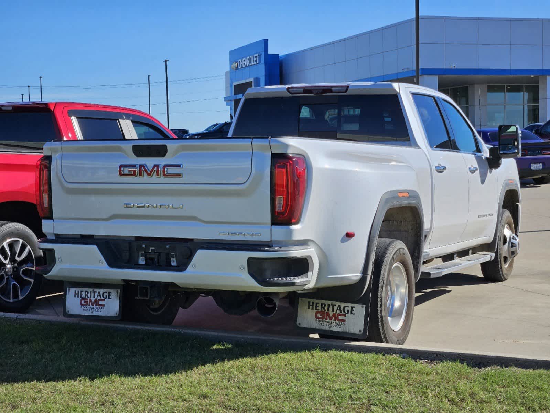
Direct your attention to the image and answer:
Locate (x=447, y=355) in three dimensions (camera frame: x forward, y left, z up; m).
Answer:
(5.34, -1.20, -1.03)

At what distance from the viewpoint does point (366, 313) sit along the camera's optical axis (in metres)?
5.49

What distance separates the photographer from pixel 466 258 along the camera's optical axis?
7922 mm

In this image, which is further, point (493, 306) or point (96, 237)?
point (493, 306)

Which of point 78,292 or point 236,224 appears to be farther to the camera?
point 78,292

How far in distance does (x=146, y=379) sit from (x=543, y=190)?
18982 mm

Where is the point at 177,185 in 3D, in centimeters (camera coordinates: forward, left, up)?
(514, 65, 14)

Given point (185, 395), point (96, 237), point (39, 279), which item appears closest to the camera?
point (185, 395)

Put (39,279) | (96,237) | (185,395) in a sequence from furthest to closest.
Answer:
1. (39,279)
2. (96,237)
3. (185,395)

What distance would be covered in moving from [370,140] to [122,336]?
2827 millimetres

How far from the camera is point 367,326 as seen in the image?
5.51 meters

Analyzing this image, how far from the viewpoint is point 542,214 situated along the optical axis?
16125mm

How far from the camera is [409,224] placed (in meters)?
6.52

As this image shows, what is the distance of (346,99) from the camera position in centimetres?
713

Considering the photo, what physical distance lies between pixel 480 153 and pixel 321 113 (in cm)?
209

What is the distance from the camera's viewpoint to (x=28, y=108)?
8203mm

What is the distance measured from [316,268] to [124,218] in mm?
1401

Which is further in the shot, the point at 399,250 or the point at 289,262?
the point at 399,250

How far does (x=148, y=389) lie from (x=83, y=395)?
391 millimetres

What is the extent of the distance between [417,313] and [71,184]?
3.65 meters

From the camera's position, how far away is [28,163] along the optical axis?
7355 mm

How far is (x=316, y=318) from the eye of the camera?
5570mm

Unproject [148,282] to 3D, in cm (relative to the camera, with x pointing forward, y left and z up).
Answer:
(550, 91, -54)
